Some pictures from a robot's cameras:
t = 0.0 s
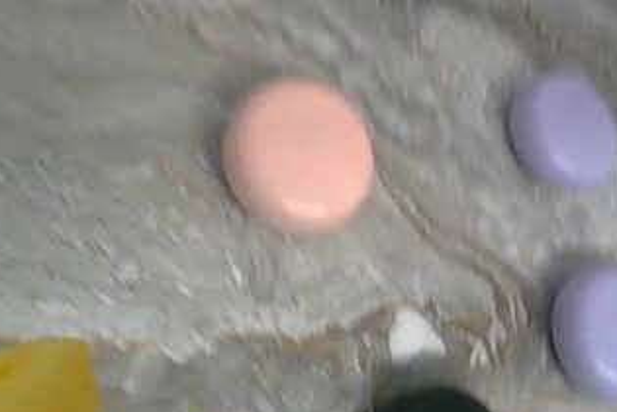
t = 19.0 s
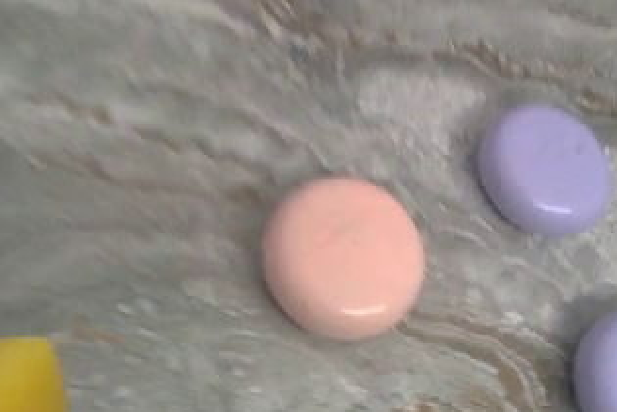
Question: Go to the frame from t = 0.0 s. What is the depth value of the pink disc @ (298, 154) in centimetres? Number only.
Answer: 23.7

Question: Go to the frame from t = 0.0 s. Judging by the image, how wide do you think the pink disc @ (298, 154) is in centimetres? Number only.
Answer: 4.9

